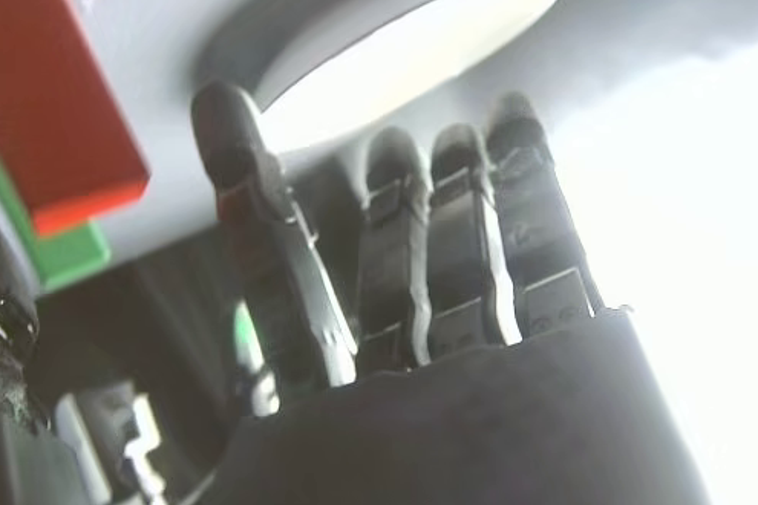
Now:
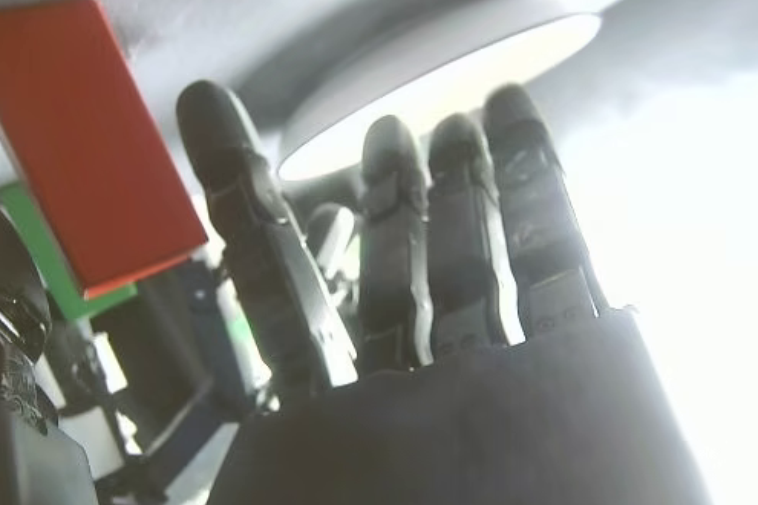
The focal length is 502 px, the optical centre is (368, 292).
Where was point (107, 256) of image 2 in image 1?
[55, 179]
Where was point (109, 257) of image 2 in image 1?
[57, 181]
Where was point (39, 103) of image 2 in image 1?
out of view
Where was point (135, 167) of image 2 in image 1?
[80, 97]
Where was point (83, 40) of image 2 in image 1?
out of view
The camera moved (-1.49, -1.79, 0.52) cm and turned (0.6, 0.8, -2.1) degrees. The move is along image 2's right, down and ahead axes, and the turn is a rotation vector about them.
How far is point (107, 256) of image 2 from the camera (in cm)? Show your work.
Same point in image 1: (55, 179)
Lens distortion: small
Corrected for the turn = (55, 179) rotated by (-0.6, -0.8, 2.1) degrees = (50, 172)
Shift in y = 172 - 256 = -84 px
Pixels from centre = 172 - 292 = -120 px
Depth = (focal length · move down - pixels from centre · move ahead) / shift = (502 · (-1.79) - (-120) · 0.52) / (-84) = (-898.58 - (-62.4)) / (-84) = -836.18 / (-84) = 10.0 cm
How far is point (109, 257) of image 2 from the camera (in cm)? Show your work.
Same point in image 1: (57, 181)
Lens distortion: small
Corrected for the turn = (57, 181) rotated by (-0.6, -0.8, 2.1) degrees = (52, 174)
Shift in y = 174 - 257 = -83 px
Pixels from centre = 174 - 292 = -118 px
Depth = (focal length · move down - pixels from centre · move ahead) / shift = (502 · (-1.79) - (-118) · 0.52) / (-83) = (-898.58 - (-61.36)) / (-83) = -837.22 / (-83) = 10.1 cm
